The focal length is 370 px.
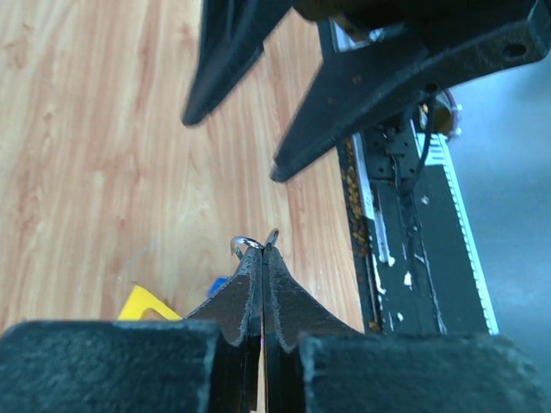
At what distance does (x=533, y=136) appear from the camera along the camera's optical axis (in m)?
0.532

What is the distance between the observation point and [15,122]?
0.454m

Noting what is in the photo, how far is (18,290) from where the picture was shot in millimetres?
371

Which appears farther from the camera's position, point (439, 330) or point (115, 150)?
point (115, 150)

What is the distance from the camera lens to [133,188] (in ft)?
1.424

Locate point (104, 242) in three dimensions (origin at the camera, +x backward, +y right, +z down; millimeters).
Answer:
(-403, -188, 39)

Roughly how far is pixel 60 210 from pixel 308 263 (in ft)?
0.939

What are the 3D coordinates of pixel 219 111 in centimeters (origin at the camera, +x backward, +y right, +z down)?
(-49.5, -7.4, -12.7)

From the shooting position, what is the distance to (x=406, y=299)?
1.354 feet

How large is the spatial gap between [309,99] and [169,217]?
278 millimetres

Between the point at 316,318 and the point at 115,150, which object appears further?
the point at 115,150

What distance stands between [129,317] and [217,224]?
13.4 centimetres

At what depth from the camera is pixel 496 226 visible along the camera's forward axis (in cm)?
46.3

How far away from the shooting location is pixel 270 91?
0.518m

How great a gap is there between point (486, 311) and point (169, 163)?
0.404 metres

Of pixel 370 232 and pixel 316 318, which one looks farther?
pixel 370 232

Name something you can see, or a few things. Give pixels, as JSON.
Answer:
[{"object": "keyring", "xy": [242, 245]}]

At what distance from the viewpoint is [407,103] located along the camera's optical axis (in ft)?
0.531
